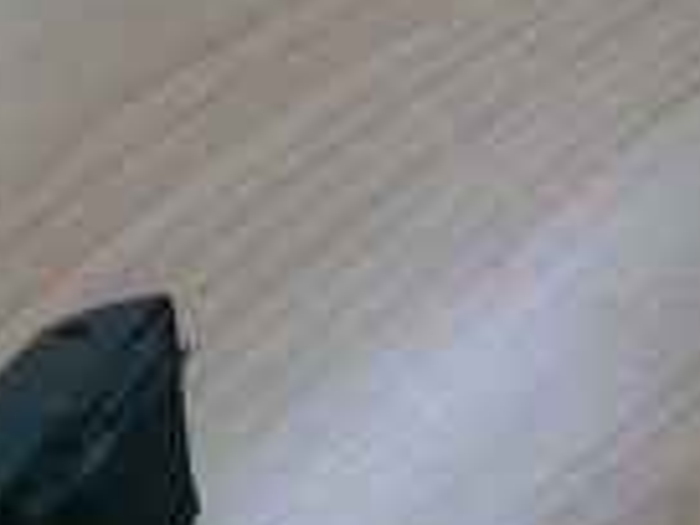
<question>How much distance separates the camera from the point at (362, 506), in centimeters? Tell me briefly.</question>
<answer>The point at (362, 506) sits 17.7 centimeters from the camera.</answer>
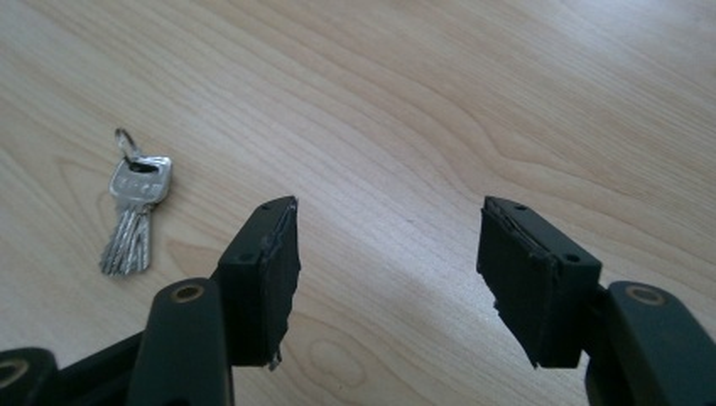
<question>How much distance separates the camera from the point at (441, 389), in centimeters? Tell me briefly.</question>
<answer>The point at (441, 389) sits 14.4 centimeters from the camera.</answer>
